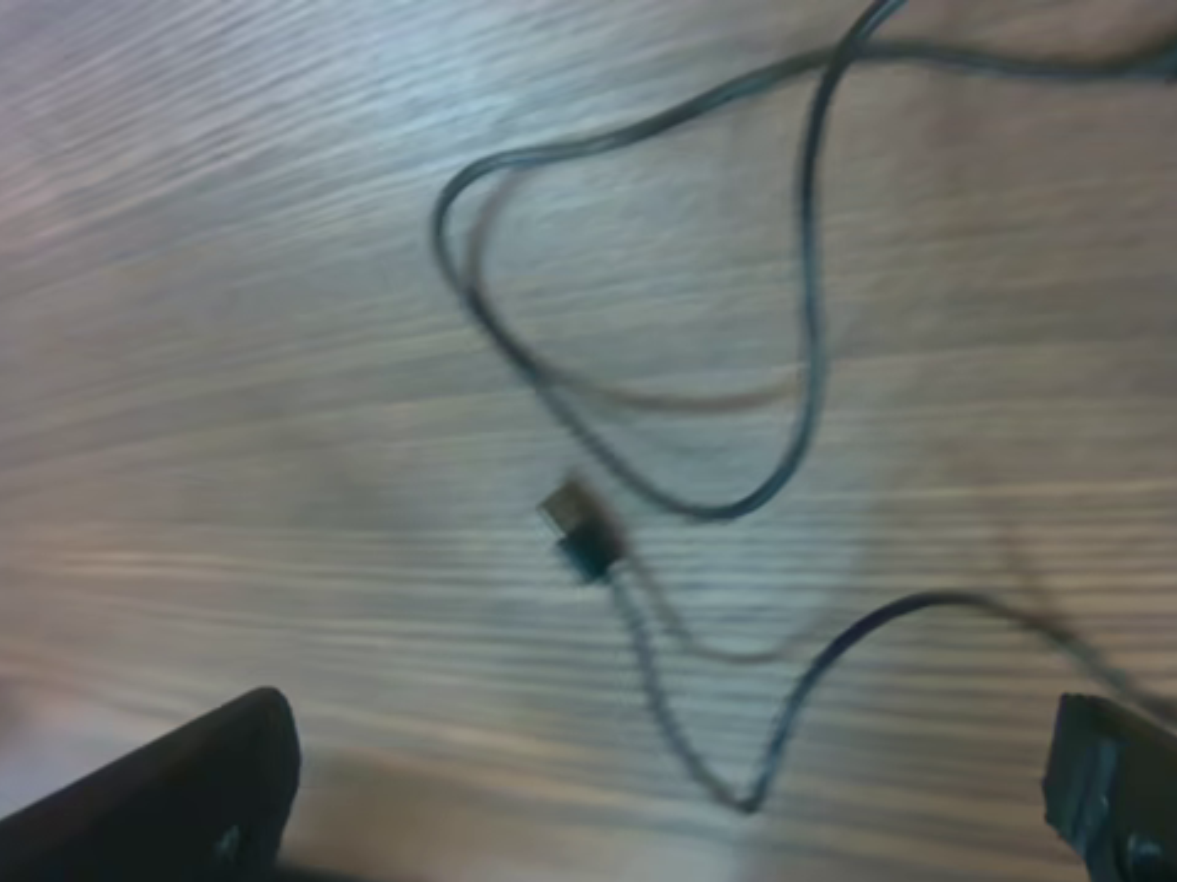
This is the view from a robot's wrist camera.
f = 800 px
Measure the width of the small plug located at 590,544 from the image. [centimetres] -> It's about 1.8cm across.
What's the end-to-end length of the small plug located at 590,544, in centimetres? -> 2.9cm, roughly.
